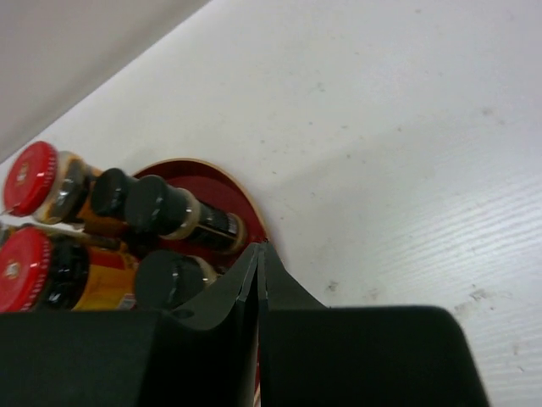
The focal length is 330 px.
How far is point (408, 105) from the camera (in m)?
0.271
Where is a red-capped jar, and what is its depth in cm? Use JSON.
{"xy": [47, 186], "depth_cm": 25.9}
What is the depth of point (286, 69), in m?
0.351
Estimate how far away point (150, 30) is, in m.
0.528
